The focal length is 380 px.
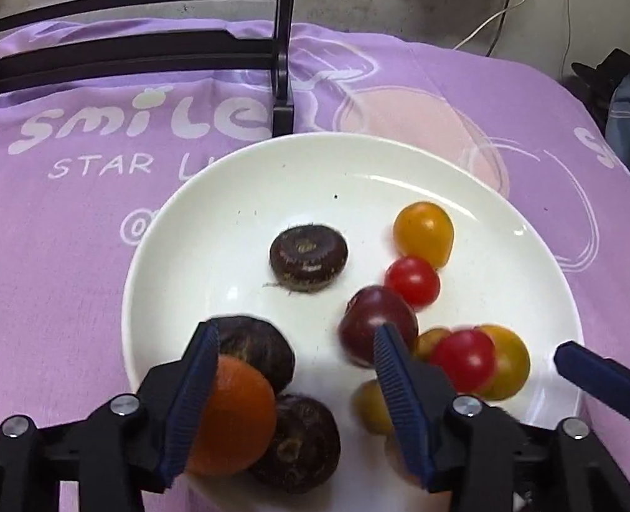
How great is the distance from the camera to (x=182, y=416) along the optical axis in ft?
0.264

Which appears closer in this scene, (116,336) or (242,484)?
(242,484)

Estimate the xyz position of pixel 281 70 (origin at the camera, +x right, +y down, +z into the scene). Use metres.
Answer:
(-0.026, -0.150, 0.284)

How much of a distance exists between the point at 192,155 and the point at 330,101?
0.147 meters

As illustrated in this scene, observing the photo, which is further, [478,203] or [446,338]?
[478,203]

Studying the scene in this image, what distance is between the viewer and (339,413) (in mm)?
174

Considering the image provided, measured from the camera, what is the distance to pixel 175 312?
0.604ft

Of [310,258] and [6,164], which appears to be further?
[6,164]

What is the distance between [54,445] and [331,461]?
10.9 centimetres

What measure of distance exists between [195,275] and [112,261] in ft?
0.185

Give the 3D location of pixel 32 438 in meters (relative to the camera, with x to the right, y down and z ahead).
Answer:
(-0.060, 0.041, 0.059)

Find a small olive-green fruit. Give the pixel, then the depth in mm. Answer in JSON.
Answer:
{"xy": [371, 408], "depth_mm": 161}

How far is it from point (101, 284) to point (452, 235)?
0.208 meters

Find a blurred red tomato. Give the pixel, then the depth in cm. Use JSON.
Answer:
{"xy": [462, 361], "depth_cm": 15.2}

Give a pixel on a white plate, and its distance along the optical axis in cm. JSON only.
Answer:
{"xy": [238, 184], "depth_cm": 23.2}

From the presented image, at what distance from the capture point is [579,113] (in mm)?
410

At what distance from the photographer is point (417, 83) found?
360 mm

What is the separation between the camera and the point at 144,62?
29.2cm

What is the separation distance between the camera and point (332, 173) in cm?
26.0

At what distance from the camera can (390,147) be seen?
0.263 m
